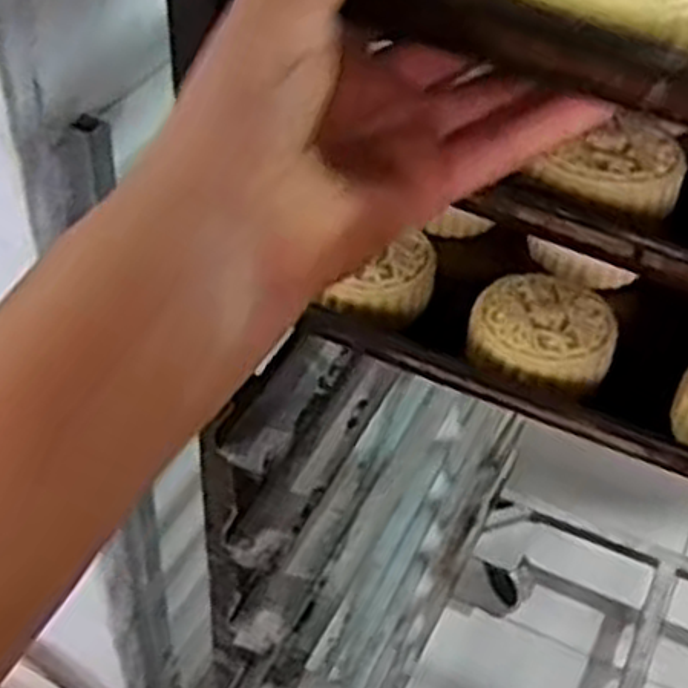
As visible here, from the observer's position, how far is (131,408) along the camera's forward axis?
29.3 centimetres

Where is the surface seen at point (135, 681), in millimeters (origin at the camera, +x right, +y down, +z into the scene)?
(-254, 414, 1356)

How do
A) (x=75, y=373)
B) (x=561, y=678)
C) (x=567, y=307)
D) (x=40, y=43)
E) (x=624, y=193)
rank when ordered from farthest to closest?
(x=561, y=678), (x=40, y=43), (x=567, y=307), (x=624, y=193), (x=75, y=373)

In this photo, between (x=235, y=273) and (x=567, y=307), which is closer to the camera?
(x=235, y=273)

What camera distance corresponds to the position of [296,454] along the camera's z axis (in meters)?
0.710

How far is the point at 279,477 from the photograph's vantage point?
2.301ft

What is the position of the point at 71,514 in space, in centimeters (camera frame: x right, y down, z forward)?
(-7.5, 4.7, 30.4)

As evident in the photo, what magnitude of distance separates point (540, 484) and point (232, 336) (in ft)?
4.612

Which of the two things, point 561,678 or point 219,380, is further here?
point 561,678

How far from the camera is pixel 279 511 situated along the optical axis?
674mm

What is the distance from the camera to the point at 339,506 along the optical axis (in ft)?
2.635

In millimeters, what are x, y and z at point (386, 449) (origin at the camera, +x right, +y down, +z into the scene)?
(34, 83, 855)

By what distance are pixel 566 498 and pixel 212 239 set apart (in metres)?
1.436

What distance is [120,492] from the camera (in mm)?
309

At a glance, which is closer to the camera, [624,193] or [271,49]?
[271,49]

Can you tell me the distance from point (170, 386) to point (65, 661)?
3.589 ft

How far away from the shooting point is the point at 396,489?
951 millimetres

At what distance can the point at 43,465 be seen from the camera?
0.961 feet

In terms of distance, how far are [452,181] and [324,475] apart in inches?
16.25

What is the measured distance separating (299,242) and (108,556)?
3.187 ft

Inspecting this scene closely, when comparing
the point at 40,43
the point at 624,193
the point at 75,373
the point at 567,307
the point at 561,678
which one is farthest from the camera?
the point at 561,678

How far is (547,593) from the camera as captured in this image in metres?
1.664

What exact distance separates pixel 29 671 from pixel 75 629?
15.2 cm
